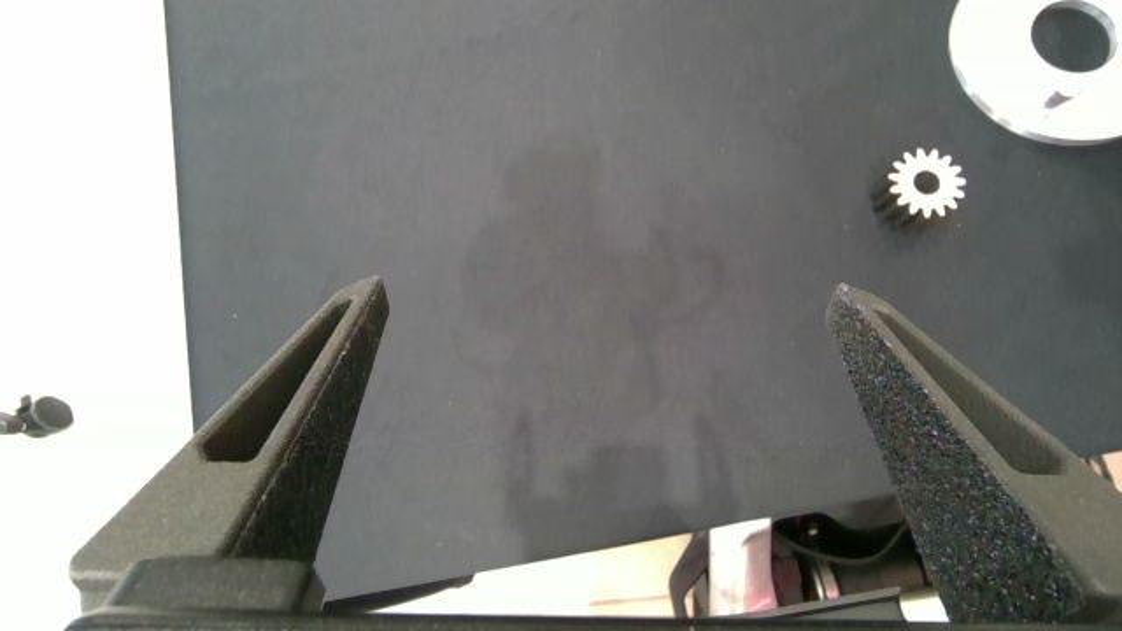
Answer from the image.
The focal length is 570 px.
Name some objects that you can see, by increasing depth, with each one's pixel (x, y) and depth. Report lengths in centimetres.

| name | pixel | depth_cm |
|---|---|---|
| small metal gear | [924, 184] | 33.9 |
| silver metal ring | [993, 55] | 35.9 |

